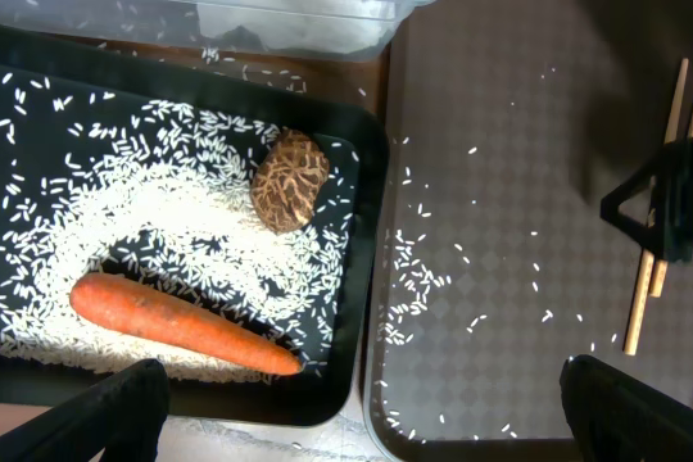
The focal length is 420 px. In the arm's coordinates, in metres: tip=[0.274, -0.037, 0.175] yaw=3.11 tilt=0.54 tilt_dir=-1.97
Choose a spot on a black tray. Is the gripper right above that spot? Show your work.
Black tray: pixel (302, 399)
Going straight down, the gripper lands at: (305, 295)
Offset right in the image: about -0.002 m
Offset up in the image: about -0.065 m
Image right, in the arm's axes = (cos(yaw), sin(yaw)) = (cos(3.11), sin(3.11)) = (-1.000, 0.032)
Image up, in the arm's axes = (-sin(yaw), cos(yaw)) = (-0.032, -1.000)
Move = offset right * image right + offset up * image up = -0.002 * (-1.000, 0.032) + (-0.065) * (-0.032, -1.000) = (0.004, 0.065) m
New position = tip + move = (0.274, -0.037) + (0.004, 0.065) = (0.278, 0.028) m
Length of the move = sqrt(0.004^2 + 0.065^2) = 0.065 m
Lined up (within 0.02 m)? 0.065 >= 0.02, so no
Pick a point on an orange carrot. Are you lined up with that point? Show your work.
Orange carrot: pixel (113, 302)
Going straight down, the gripper lands at: (305, 295)
Offset right in the image: about -0.107 m
Offset up in the image: about 0.001 m
Image right, in the arm's axes = (cos(yaw), sin(yaw)) = (cos(3.11), sin(3.11)) = (-1.000, 0.032)
Image up, in the arm's axes = (-sin(yaw), cos(yaw)) = (-0.032, -1.000)
Move = offset right * image right + offset up * image up = -0.107 * (-1.000, 0.032) + 0.001 * (-0.032, -1.000) = (0.107, -0.004) m
New position = tip + move = (0.274, -0.037) + (0.107, -0.004) = (0.381, -0.041) m
Length of the move = sqrt(0.107^2 + (-0.004)^2) = 0.107 m
Lined up (within 0.02 m)? 0.107 >= 0.02, so no
